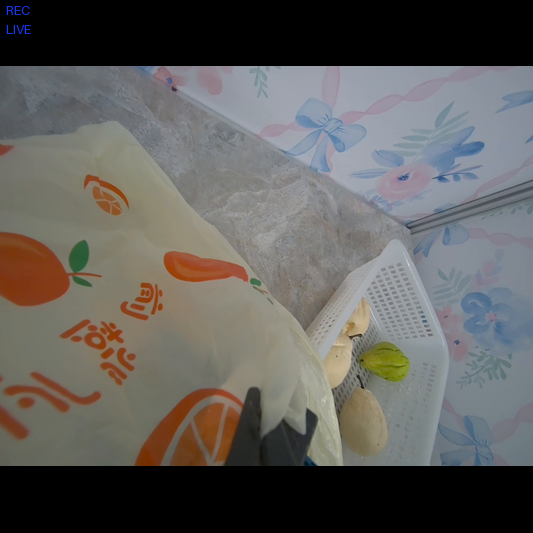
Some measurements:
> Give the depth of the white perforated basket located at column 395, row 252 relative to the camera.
415 mm
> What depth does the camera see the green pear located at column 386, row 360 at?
424 mm
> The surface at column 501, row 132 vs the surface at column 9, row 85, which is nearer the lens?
the surface at column 9, row 85
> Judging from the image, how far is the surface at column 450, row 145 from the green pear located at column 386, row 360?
403 mm
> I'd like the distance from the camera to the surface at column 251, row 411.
74 mm
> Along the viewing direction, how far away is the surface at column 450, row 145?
443 mm
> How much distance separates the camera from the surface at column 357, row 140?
429 mm
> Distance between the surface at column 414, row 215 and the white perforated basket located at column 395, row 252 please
355 mm
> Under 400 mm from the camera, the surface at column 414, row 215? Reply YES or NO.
NO
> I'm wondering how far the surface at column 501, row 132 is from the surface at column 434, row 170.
105 mm
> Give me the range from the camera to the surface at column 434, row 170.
504 mm
